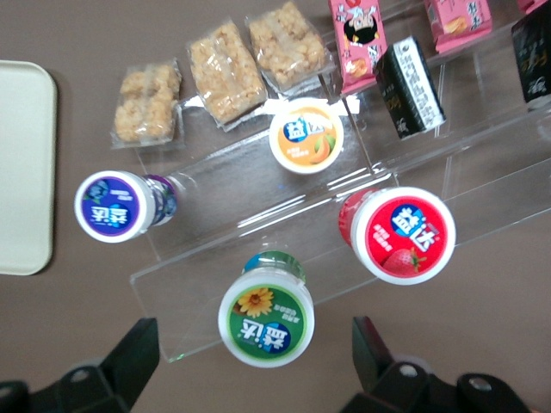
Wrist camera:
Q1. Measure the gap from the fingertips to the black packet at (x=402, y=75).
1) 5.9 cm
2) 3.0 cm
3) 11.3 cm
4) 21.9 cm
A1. 4

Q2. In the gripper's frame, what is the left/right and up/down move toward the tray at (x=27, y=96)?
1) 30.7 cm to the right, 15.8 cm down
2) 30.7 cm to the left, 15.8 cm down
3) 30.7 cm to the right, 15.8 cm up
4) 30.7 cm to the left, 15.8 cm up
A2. 4

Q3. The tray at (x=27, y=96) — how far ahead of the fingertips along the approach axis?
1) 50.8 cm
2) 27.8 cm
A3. 2

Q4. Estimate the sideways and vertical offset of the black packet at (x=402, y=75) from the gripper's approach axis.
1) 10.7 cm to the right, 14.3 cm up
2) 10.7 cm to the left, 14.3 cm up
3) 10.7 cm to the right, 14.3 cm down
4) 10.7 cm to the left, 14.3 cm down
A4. 1

